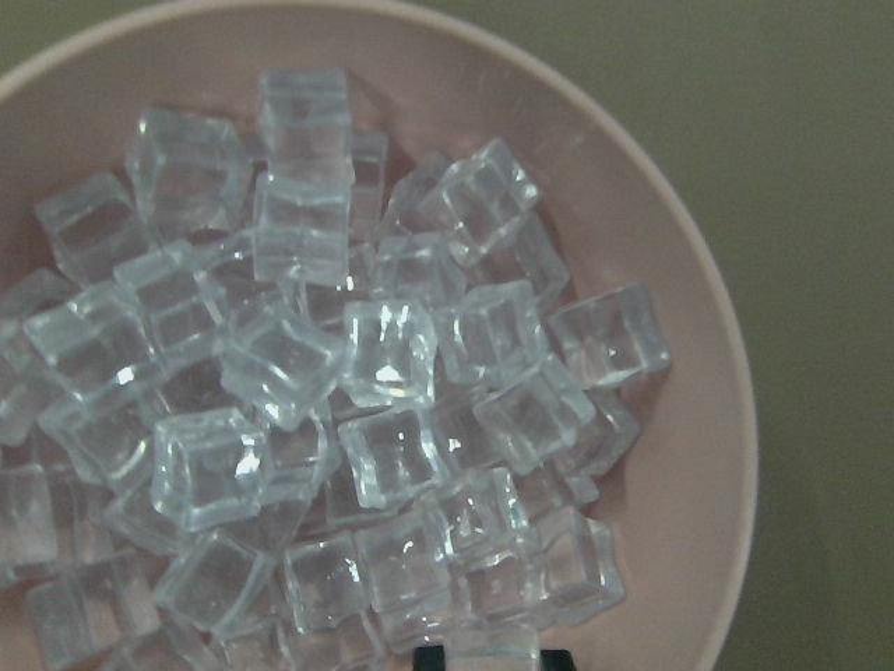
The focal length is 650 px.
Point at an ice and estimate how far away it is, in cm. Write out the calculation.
Pixel: (377, 362)
Opposite edges: (389, 302), (389, 406)
Size in pixels = 406 - 302 = 104 px
Real size ~ 2.9 cm
Distance from the camera = focal length * real size / size in pixels = 650 * 2.9 / 104 = 18.1 cm
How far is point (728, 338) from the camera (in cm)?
18.0
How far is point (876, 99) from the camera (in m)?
0.286
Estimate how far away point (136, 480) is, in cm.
17.8
